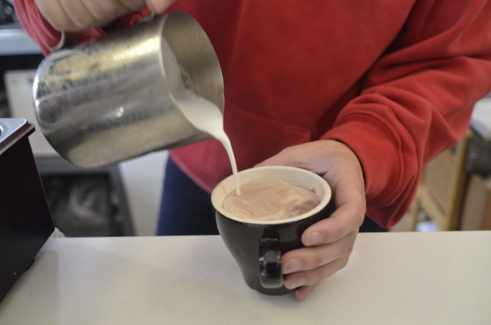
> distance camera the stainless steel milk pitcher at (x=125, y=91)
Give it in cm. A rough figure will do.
Approximately 44 cm.
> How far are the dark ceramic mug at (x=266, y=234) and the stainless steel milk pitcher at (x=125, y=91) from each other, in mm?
Somewhere around 135 mm.
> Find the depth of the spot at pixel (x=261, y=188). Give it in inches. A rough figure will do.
Estimated at 21 in.
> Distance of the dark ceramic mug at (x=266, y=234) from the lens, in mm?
The camera is 452 mm from the dark ceramic mug at (x=266, y=234).
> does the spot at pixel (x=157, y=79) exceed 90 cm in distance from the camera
No.
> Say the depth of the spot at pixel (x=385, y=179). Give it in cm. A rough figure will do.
Somewhere near 56 cm.
